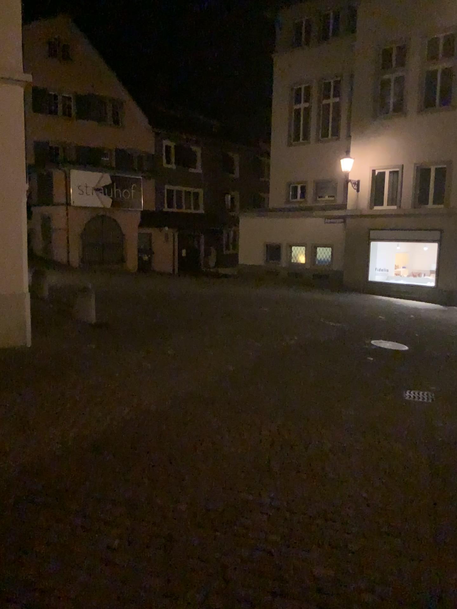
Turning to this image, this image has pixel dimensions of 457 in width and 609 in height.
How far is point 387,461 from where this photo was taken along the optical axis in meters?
4.17

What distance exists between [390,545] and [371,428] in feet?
6.82

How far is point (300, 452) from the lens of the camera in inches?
166

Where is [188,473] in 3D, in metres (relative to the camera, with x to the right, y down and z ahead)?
(-0.28, 1.26, 3.63)

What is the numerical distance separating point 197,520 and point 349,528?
92 centimetres

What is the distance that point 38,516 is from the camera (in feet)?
9.47

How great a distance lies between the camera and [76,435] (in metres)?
4.13

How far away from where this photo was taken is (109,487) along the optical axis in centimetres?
330

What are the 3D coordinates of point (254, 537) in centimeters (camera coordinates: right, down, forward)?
(15, 136, 286)

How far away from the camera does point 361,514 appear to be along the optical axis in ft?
10.7

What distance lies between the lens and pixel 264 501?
130 inches

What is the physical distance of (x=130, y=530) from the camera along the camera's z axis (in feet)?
9.23

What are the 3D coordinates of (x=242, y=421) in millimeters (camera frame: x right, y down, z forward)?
(144, 1169, 4801)

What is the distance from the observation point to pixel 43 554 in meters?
2.53
